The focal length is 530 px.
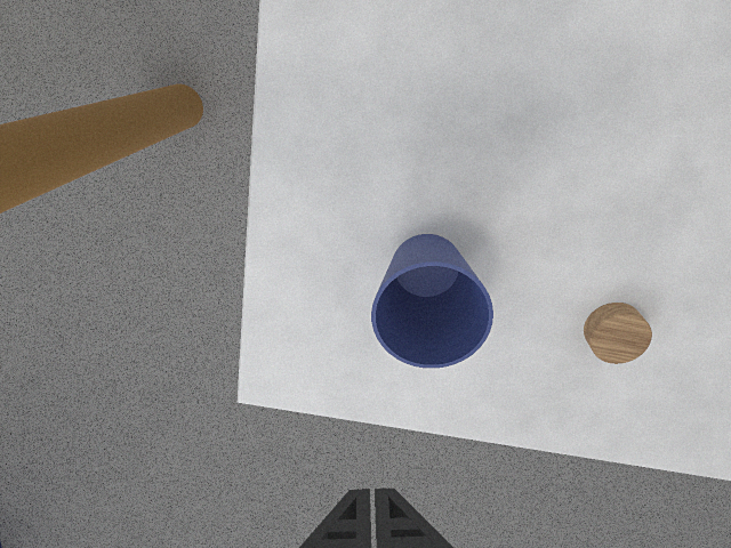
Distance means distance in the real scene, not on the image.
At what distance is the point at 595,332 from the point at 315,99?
0.296m

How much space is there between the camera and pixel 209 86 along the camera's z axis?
3.629 feet

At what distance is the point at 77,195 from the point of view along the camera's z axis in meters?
1.224

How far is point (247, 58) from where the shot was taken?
1.079 metres

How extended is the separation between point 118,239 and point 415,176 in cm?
104.5

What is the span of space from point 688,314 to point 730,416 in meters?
0.123

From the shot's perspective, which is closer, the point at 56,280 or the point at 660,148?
the point at 660,148

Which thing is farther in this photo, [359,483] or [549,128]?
[359,483]

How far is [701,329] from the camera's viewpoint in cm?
46.3

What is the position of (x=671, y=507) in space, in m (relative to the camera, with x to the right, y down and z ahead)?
(0.856, 0.654, 1.497)

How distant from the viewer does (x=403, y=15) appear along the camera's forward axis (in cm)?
37.7

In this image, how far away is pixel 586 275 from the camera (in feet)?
1.475

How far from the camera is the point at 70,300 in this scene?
4.400ft

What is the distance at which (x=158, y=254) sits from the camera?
1272 millimetres

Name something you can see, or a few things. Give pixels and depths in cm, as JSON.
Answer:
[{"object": "cup", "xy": [431, 305], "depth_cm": 45.1}, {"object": "cylinder", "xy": [617, 332], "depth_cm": 44.6}]

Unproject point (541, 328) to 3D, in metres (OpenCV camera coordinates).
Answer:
(0.156, 0.048, 0.473)

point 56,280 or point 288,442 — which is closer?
point 56,280

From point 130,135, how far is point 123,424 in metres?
0.976
